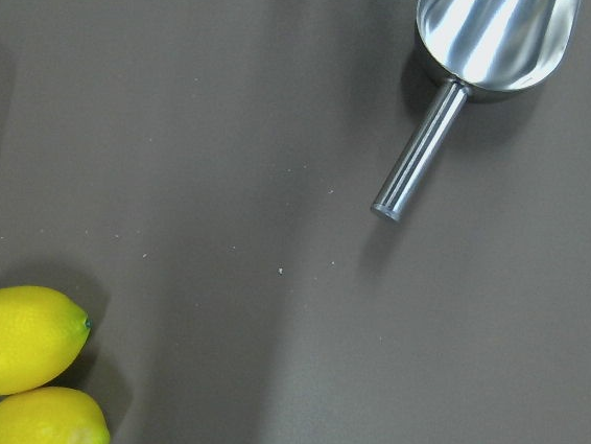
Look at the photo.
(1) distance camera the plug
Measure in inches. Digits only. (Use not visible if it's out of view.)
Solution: not visible
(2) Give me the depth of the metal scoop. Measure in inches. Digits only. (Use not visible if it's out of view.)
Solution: 12
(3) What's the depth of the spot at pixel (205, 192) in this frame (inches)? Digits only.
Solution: 14
